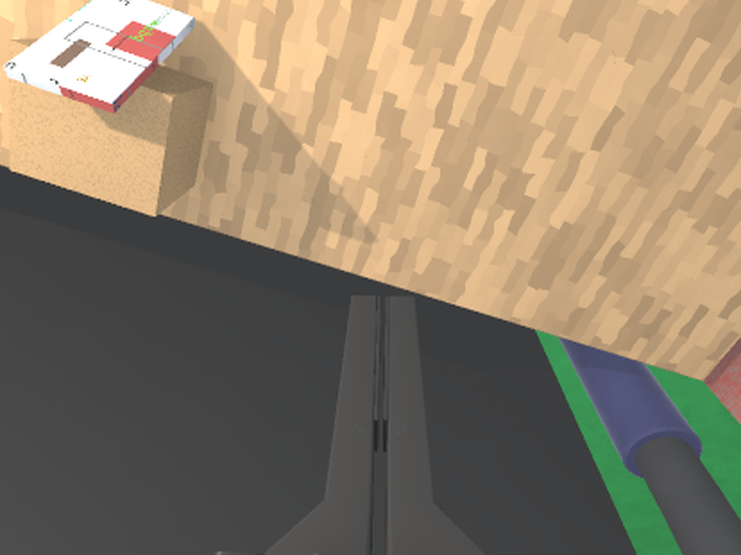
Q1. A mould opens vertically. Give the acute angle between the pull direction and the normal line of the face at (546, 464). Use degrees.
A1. 90°.

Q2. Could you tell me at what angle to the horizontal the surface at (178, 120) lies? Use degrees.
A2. 89°.

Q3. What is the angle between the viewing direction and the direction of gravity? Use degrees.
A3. 30°.

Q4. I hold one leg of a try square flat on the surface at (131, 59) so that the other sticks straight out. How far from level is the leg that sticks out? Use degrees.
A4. 26°.

